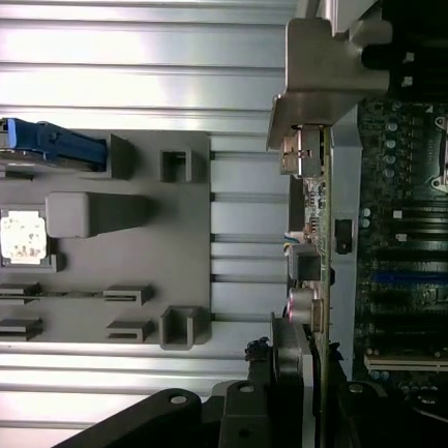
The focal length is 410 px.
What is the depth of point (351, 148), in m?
0.223
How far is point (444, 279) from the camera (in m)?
0.379
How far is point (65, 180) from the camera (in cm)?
38.9
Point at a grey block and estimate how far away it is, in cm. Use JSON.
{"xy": [185, 328], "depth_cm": 38.5}
